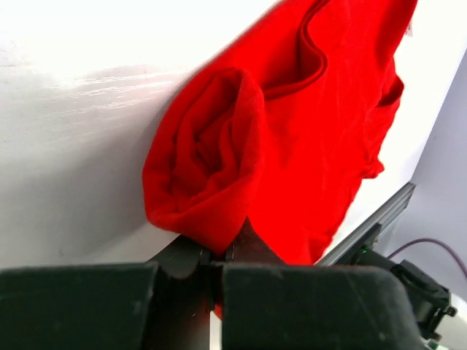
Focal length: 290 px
Q1. is the red cloth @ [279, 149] left of the jaws
Return a boolean.
A1. False

Q2. What depth would a depth sensor at the camera report for the red cloth in inches?
A2. 7 in

